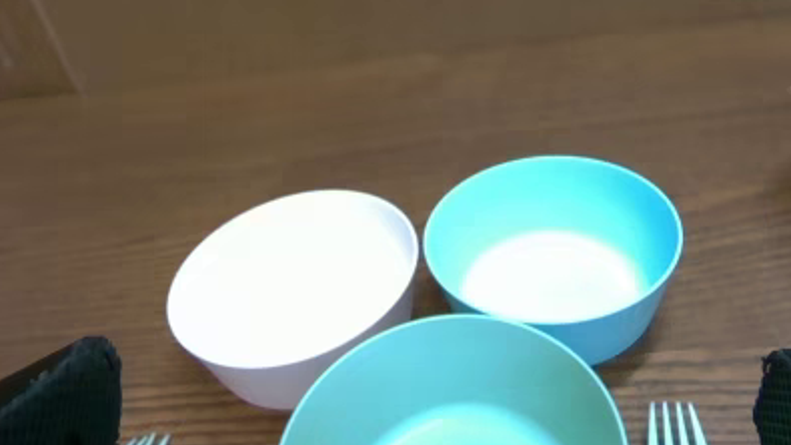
<question>If the teal cup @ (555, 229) were moved farther out on its current side of the gripper, which way would it go in the image, left or right?</question>
<answer>Right.</answer>
<question>Suppose a hand presses on the camera-view left side of the teal cup and shoves it sideways; will the teal cup go toward the gripper or away from the gripper?</question>
<answer>Away from the gripper.</answer>
